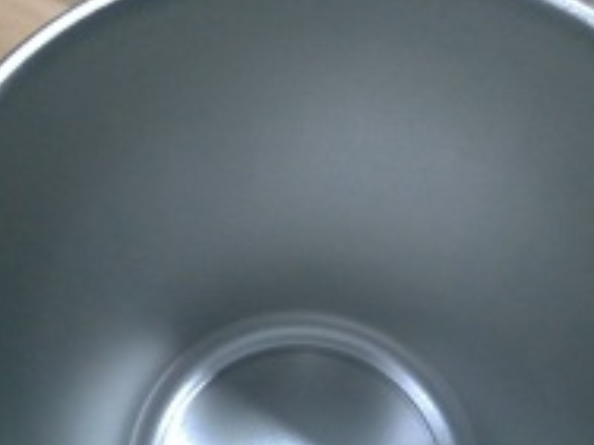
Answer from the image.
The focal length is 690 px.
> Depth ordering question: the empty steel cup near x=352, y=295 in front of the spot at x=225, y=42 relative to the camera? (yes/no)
No
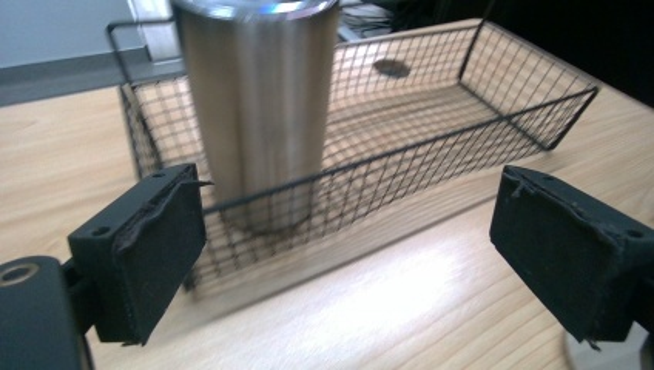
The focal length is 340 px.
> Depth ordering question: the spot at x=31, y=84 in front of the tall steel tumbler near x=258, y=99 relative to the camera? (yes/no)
No
